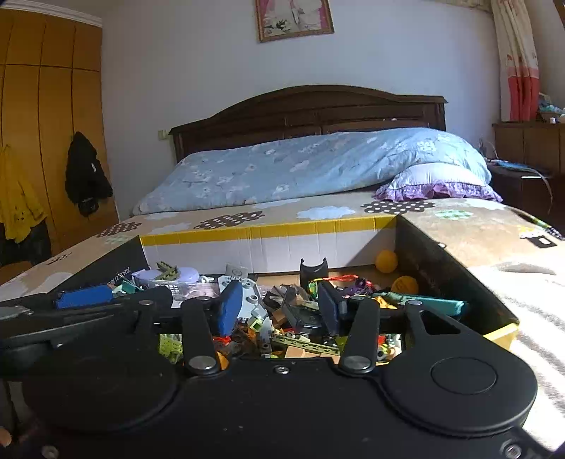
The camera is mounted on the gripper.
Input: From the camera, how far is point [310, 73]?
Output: 66.5 inches
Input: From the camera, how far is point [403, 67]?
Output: 60.1 inches
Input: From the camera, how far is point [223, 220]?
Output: 39.2 inches
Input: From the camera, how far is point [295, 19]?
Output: 61.9 inches
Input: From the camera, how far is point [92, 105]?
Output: 77.1 inches
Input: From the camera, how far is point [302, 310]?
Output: 8.7 inches
